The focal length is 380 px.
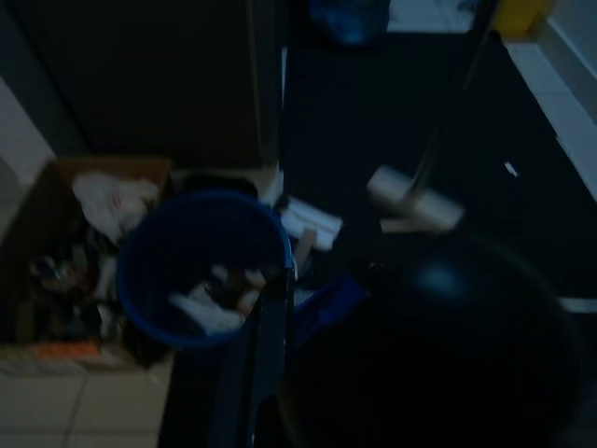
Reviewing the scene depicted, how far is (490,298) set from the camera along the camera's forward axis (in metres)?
0.16

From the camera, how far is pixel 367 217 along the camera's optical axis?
84.7 centimetres

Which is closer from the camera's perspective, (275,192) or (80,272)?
(80,272)

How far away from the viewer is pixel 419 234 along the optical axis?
2.722 feet

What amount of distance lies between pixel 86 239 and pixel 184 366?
12.98 inches

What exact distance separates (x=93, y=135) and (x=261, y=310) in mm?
880

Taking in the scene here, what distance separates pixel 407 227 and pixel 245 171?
15.65 inches

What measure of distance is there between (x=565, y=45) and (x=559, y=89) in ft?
0.47

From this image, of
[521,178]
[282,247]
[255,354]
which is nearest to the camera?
[255,354]

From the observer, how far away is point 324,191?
88.4 cm

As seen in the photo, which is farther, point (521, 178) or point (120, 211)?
point (521, 178)

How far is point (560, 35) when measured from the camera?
1.21 m

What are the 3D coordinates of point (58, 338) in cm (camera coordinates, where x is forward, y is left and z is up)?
(64.6, 41.3, -19.6)

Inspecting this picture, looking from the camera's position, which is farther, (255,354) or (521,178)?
(521,178)

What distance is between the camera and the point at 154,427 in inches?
24.18

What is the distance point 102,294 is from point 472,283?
669 mm

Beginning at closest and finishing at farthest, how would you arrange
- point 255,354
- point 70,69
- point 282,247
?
1. point 255,354
2. point 282,247
3. point 70,69

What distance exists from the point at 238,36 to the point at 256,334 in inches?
27.95

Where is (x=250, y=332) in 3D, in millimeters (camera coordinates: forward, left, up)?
(97, 13, -28)

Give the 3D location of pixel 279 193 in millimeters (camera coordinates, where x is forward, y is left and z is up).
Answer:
(878, 49, 67)

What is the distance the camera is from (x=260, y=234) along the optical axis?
2.081 ft

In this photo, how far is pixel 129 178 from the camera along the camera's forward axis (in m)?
0.78

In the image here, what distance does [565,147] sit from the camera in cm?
103.1
